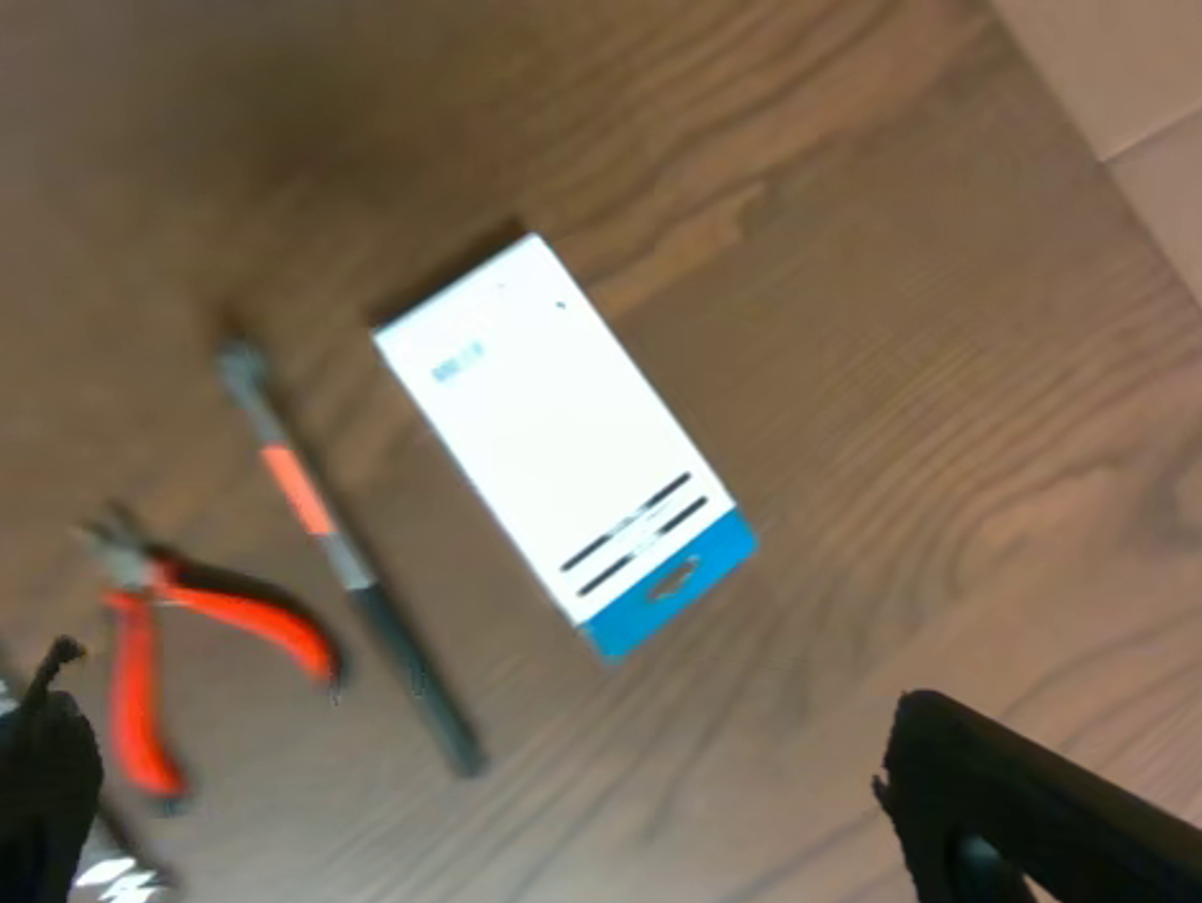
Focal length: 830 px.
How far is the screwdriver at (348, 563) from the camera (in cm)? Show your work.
Real span: about 19.0 cm
Opposite edges: (225, 343), (468, 775)
Span in the image = sqrt((468 - 225)^2 + (775 - 343)^2) = 496 px
Depth = focal length * real span / span in the image = 830 * 19.0 / 496 = 31.8 cm
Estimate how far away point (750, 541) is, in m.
0.322
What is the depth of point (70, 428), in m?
0.311
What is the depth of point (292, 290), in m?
0.328
